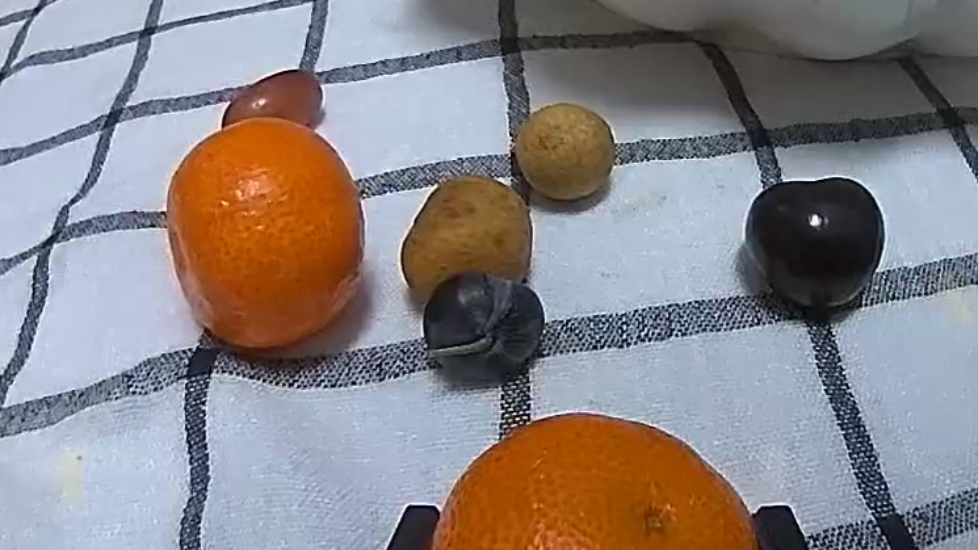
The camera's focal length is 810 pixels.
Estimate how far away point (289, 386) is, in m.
0.148
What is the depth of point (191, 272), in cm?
13.3
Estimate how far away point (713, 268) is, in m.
0.171
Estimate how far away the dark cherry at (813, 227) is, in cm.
15.9
